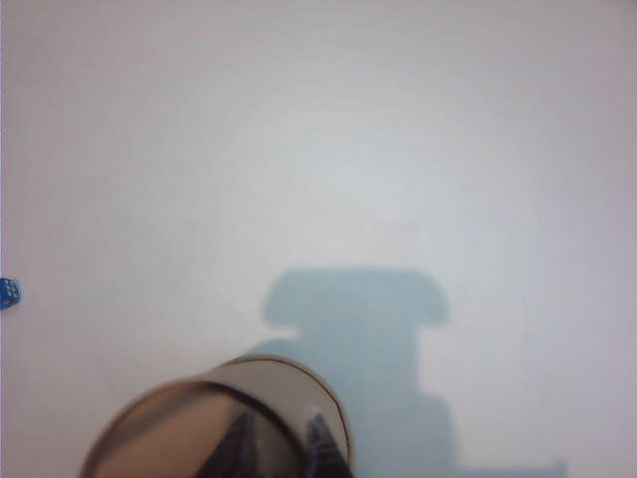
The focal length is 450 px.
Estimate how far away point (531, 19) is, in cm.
27.7
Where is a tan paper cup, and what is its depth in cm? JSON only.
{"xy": [190, 423], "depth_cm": 10.5}
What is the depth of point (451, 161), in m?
0.246
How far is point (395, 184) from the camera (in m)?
0.242
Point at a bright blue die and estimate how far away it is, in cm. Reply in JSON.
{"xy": [8, 293], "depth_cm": 21.3}
